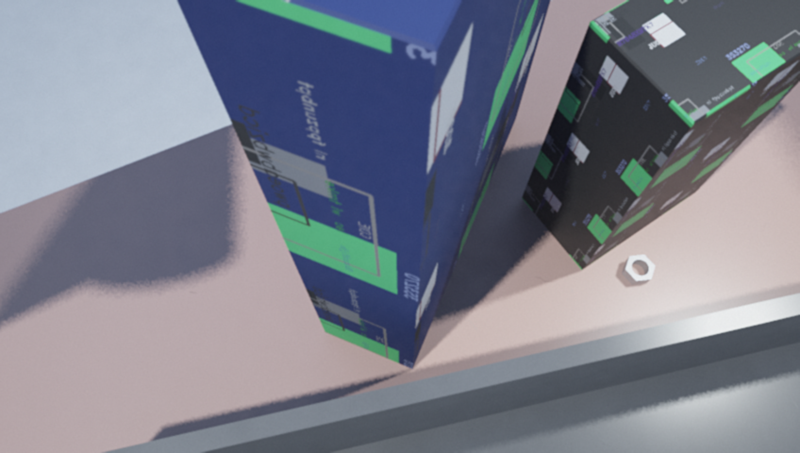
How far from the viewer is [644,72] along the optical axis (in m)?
0.256

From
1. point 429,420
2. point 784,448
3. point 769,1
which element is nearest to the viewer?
point 769,1

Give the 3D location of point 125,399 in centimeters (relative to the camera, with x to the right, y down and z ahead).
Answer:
(-15.9, 10.0, 37.0)

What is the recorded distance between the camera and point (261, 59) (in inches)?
5.47

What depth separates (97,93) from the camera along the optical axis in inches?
61.30

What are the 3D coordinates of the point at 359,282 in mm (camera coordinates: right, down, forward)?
(-16, 23, 260)

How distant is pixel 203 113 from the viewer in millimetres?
1533

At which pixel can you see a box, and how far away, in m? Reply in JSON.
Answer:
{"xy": [657, 112], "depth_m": 0.261}

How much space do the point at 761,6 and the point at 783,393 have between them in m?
0.224

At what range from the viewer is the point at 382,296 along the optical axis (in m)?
0.265

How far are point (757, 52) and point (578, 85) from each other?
0.239 feet

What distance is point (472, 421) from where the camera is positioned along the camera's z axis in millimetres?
362

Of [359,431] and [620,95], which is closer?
[620,95]

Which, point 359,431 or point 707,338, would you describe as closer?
point 707,338

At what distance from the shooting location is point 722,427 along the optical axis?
0.360m

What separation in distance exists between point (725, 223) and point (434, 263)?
25.0cm

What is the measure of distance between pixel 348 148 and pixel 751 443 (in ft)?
1.050

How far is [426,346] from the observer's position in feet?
1.253
